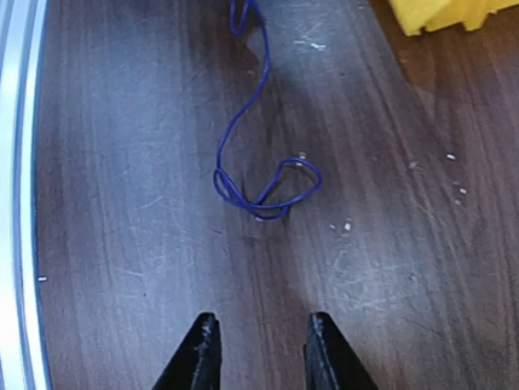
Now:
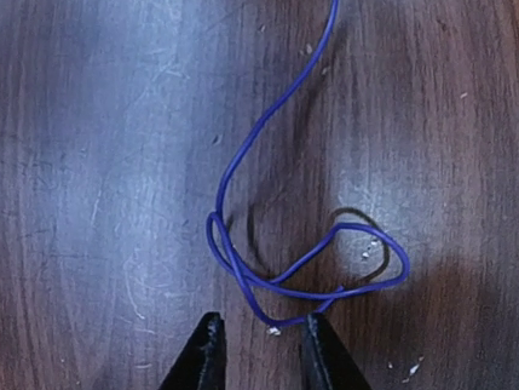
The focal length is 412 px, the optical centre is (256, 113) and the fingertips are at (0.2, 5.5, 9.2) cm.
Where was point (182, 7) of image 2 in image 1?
[182, 66]
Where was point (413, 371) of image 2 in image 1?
[347, 227]
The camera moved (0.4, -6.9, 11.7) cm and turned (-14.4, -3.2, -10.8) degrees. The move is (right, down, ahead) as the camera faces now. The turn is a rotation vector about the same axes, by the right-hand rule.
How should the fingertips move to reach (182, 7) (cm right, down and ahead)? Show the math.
Match in image 1: (182, 66)
Lens distortion: small
With the camera's turn undone = (182, 66) rotated by (14.4, 3.2, 10.8) degrees = (222, -55)
Parallax in y = -55 - 7 = -62 px
Pixels from centre = -55 - 113 = -168 px
Depth = (focal length * move down - pixels from centre * move ahead) / parallax = (412 * (-6.9) - (-168) * 11.7) / (-62) = (-2842.8 - (-1965.6)) / (-62) = -877.2 / (-62) = 14.1 cm
Right of the camera = (x - centre x) * depth / focal length = (182 - 256) * 14.1 / 412 = -2.5 cm
Down from the camera = (y - centre y) * depth / focal length = (7 - 113) * 14.1 / 412 = -3.6 cm
Offset = (right, down, depth) - fingertips = (-2.5, -3.6, 14.1) - (0.2, 5.5, 9.2) = (-2.7, -9.1, 4.9) cm
Would closing now pinch that exact spot? no
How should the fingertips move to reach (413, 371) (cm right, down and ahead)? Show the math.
Match in image 1: (347, 227)
Lens distortion: too large to triangulate
Estimated depth ≈ 11.2 cm
Right of the camera ≈ 5.2 cm
Down from the camera ≈ 8.6 cm
Offset = (right, down, depth) - fingertips = (5.2, 8.6, 11.2) - (0.2, 5.5, 9.2) = (5.0, 3.1, 2.0) cm
Would closing now pinch that exact spot? no
